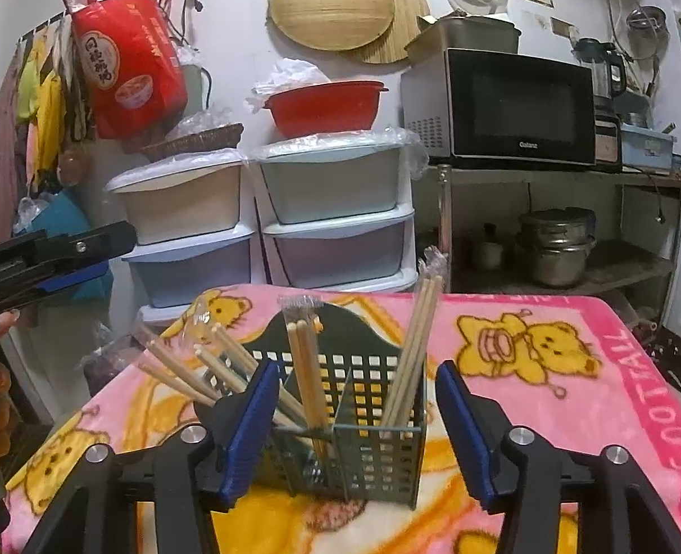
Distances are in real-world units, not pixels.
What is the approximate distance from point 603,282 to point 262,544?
115.9 cm

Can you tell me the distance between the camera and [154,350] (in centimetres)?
20.3

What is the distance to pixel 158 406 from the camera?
1.284ft

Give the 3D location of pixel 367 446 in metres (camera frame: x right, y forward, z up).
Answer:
(0.018, 0.221, -0.118)

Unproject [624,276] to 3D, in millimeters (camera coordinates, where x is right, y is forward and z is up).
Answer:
(990, 906, 6)

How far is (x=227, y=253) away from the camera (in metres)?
0.765

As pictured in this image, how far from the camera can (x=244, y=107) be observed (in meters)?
0.810

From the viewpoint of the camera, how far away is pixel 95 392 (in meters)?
0.874

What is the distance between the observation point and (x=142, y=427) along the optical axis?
354mm

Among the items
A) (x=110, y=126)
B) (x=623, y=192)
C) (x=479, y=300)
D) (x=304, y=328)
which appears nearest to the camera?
(x=304, y=328)

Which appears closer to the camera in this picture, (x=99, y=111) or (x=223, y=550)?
(x=223, y=550)

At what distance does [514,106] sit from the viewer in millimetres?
644

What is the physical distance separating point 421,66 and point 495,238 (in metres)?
0.581

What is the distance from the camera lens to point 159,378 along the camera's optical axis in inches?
8.11

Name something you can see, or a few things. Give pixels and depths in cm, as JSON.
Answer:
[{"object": "microwave", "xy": [518, 110], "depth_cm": 64.6}, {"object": "dark green perforated utensil caddy", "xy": [383, 442], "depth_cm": 21.6}, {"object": "pink bear blanket", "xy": [613, 419], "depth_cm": 26.9}, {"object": "red bowl", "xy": [324, 107], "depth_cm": 68.1}]

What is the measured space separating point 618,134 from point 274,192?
101.2cm

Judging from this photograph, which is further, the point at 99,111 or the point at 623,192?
the point at 623,192

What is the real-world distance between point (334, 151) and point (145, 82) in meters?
0.547
